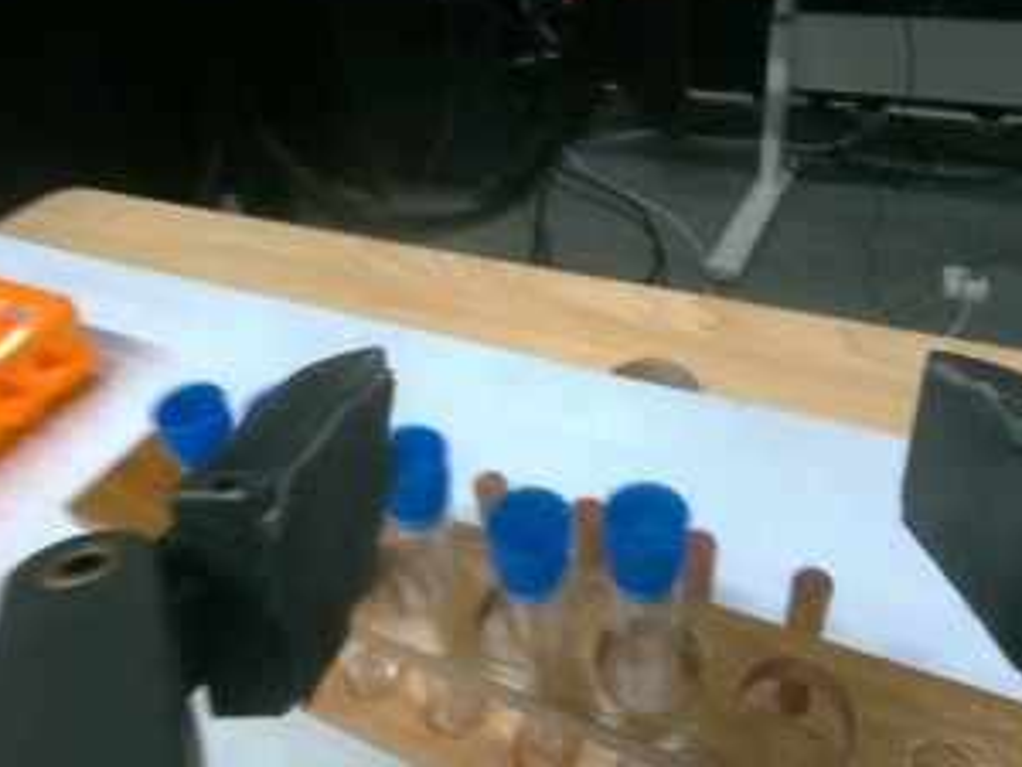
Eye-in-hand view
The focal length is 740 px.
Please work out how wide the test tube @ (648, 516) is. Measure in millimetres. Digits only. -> 13
